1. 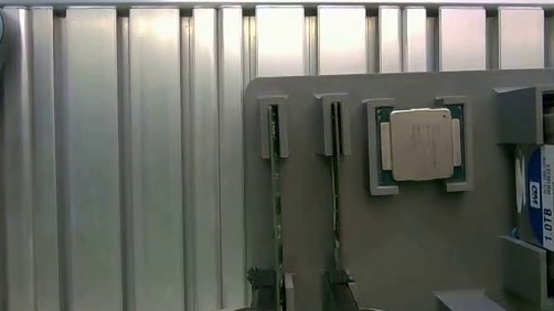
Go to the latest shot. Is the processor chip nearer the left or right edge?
right
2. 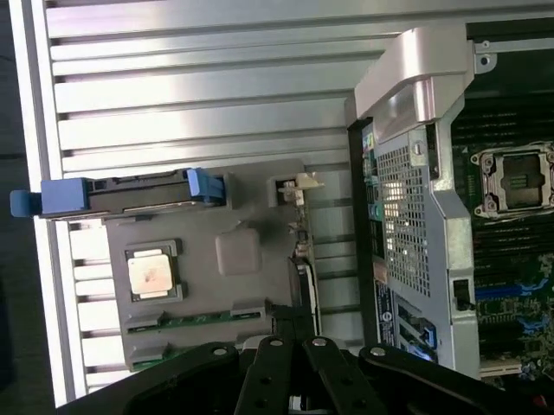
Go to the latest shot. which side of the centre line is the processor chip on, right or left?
left
